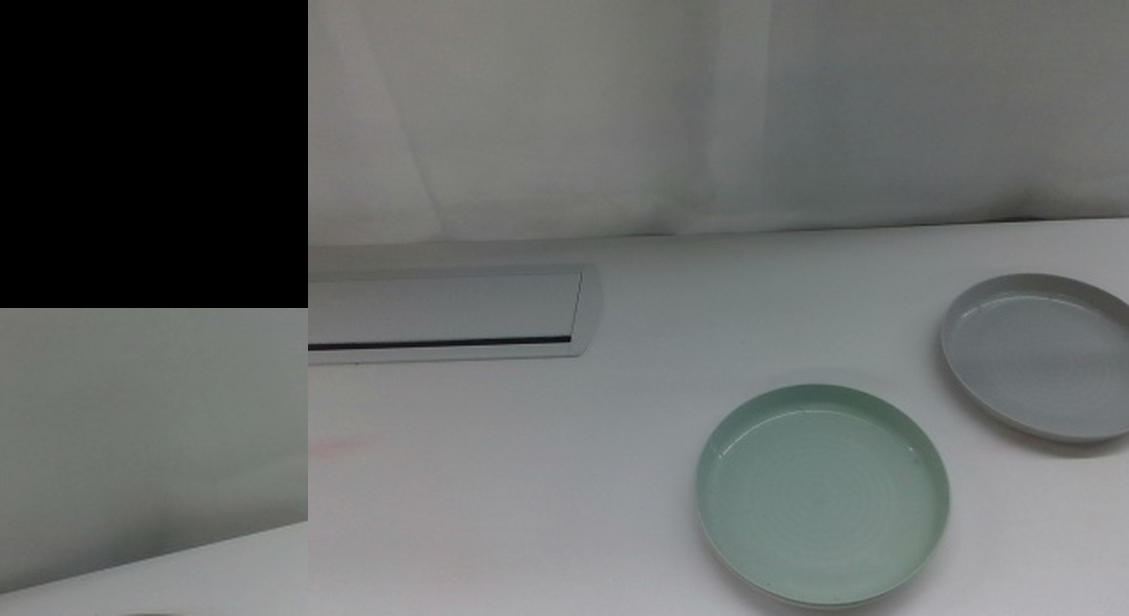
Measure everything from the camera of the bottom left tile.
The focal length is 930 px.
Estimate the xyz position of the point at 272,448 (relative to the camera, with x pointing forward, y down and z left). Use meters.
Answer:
(0.625, -0.009, -0.080)

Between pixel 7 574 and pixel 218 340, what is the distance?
0.212 meters

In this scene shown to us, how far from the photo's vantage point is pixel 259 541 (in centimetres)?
61.7

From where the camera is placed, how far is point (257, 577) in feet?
1.861

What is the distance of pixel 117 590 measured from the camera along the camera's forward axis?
0.593m

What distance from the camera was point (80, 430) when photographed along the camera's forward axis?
60.3cm

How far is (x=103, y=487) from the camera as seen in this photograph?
24.41 inches

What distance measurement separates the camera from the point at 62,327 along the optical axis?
1.892ft

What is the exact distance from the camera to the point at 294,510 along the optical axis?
0.645m

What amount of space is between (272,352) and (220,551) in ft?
0.444

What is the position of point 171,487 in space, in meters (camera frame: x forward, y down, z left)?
(0.626, 0.017, -0.012)

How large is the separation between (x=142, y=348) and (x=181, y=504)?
0.113m

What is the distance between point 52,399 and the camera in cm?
59.3

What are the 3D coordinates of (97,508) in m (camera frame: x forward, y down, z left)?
(0.625, 0.031, 0.038)

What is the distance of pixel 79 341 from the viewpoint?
58.1 cm
